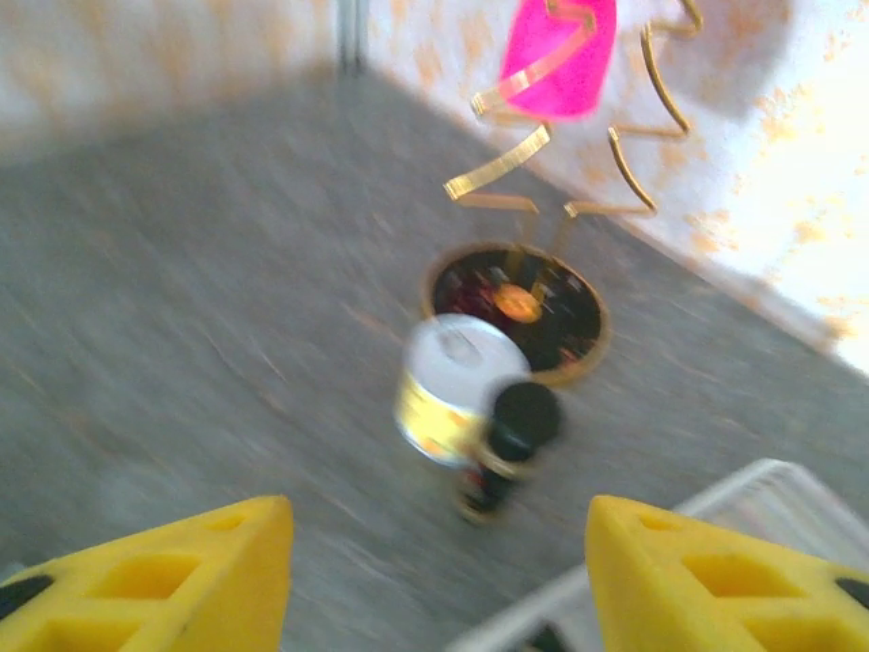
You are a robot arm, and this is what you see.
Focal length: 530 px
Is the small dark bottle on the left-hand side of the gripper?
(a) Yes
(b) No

b

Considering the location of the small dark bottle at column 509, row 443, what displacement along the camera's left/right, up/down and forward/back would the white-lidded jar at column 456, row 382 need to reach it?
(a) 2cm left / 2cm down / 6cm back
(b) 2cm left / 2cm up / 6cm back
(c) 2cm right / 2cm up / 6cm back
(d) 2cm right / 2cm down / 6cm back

d

